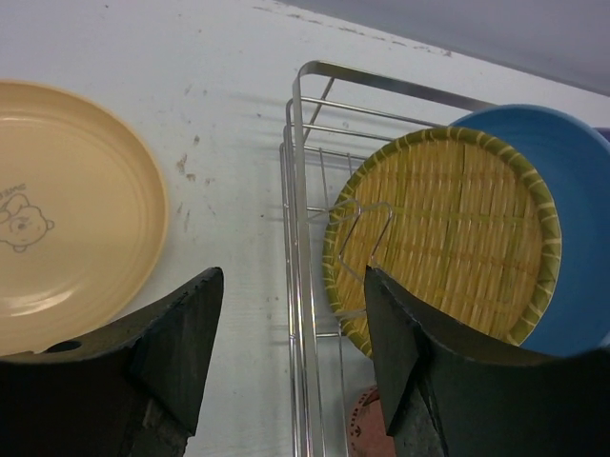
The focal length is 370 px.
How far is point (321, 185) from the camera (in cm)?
37.0
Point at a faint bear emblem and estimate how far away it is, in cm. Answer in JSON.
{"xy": [24, 226], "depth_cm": 26.0}
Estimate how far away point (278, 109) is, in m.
0.383
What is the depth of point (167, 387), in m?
0.090
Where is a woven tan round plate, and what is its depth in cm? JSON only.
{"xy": [471, 240], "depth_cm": 25.0}
